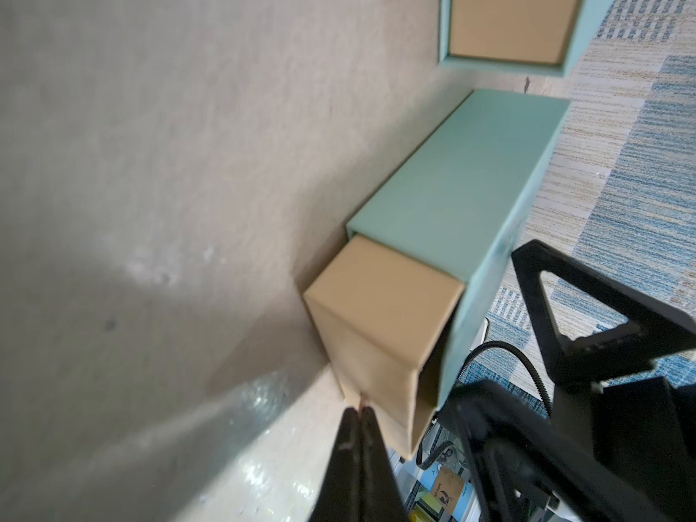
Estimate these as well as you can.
I'd like to know the distance between the tan drawer located at (x=380, y=294) and the flat mint-green sleeve located at (x=449, y=181). [meters] Reply in plain English.
I'd say 0.041 metres.
Range to the tan drawer located at (x=380, y=294)? [meters] Reply in plain English.
0.069 metres or so.
If I drew a straight line from point (x=269, y=288) to point (x=224, y=413), how long would it be? [meters] Reply in plain English.
Looks like 0.031 metres.
If I'm looking through this camera, how far away is point (x=580, y=231)? [meters] Reply in plain English.
0.503 metres.
Estimate the camera's range to the flat mint-green sleeve located at (x=449, y=181). [meters] Reply in plain English.
I'd say 0.086 metres.
What is the distance between the camera and point (x=229, y=504)? [meters] Reply in plain English.
About 0.088 metres from the camera.
